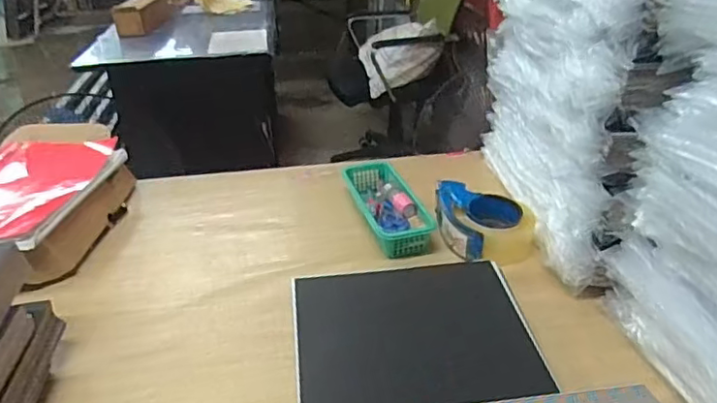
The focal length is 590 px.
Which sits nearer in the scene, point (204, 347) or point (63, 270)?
point (204, 347)

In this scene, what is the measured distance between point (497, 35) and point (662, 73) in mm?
458

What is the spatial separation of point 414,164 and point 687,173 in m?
0.69

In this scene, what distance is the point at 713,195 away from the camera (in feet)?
1.62

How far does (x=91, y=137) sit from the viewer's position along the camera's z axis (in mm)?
1124

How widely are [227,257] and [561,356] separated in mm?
492

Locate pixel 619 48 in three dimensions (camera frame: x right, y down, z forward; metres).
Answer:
(0.275, -0.161, 0.621)

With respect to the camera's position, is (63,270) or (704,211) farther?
(63,270)

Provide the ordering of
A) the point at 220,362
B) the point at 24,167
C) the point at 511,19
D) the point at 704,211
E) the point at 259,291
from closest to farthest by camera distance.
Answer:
1. the point at 704,211
2. the point at 220,362
3. the point at 259,291
4. the point at 511,19
5. the point at 24,167

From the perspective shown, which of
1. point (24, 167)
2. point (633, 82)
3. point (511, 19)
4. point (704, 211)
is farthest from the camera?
point (24, 167)

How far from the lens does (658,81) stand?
59.3 centimetres

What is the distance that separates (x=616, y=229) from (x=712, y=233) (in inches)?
7.51

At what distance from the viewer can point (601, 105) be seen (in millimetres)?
644

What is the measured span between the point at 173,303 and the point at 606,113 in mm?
593

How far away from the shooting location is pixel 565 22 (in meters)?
0.72

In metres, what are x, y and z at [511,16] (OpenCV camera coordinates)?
(0.237, -0.287, 0.917)

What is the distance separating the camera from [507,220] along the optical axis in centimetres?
87.2

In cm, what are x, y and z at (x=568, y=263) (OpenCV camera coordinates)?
(27.2, 8.0, 76.4)

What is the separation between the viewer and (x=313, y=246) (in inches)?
35.86

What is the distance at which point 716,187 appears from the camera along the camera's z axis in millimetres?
492

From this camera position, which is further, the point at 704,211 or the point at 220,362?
the point at 220,362

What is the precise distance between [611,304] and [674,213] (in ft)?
0.76

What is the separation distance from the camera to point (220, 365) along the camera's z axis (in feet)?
2.31
